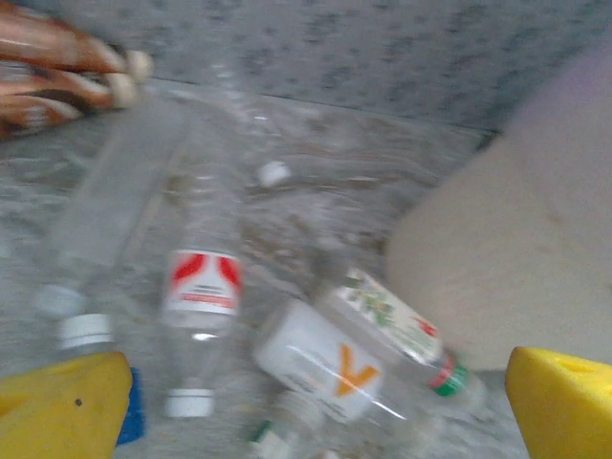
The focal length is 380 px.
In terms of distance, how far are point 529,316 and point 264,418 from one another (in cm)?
23.8

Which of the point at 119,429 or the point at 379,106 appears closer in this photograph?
the point at 119,429

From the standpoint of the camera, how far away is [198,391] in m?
0.274

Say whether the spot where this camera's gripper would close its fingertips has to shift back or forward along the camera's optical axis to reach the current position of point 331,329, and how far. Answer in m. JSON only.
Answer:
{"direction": "forward", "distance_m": 0.227}

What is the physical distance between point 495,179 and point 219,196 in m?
0.265

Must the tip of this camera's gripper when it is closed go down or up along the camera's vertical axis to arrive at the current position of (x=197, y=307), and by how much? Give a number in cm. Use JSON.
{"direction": "down", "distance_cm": 2.3}

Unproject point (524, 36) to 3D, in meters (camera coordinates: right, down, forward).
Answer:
(0.298, -0.270, 0.517)

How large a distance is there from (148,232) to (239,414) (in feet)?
0.596

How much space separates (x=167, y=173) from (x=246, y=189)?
0.271ft

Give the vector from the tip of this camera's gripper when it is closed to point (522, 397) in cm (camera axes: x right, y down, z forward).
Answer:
(4.8, 0.4, -0.7)

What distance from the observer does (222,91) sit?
1.501 ft

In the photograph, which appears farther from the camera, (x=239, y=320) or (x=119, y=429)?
(x=239, y=320)

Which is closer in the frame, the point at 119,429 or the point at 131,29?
the point at 119,429

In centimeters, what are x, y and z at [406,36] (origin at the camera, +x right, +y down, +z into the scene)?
(12.2, -24.4, 47.1)

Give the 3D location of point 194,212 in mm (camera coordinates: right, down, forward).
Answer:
(-116, -17, 376)

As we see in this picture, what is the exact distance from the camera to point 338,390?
11.94 inches

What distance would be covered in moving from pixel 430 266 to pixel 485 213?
83 millimetres

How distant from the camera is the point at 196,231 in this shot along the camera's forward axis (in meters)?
0.368

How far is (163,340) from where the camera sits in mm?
316

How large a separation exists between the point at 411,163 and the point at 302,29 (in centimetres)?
24.9

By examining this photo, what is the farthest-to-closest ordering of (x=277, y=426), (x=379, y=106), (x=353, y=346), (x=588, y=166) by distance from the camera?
(x=379, y=106) → (x=353, y=346) → (x=277, y=426) → (x=588, y=166)

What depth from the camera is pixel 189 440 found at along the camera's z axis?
0.973 feet

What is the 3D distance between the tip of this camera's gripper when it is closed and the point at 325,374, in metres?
0.226

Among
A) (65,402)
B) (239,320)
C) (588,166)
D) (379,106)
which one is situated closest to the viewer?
(65,402)

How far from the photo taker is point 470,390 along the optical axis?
0.381 metres

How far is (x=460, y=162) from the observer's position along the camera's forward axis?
0.624 metres

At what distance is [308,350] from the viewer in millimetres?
303
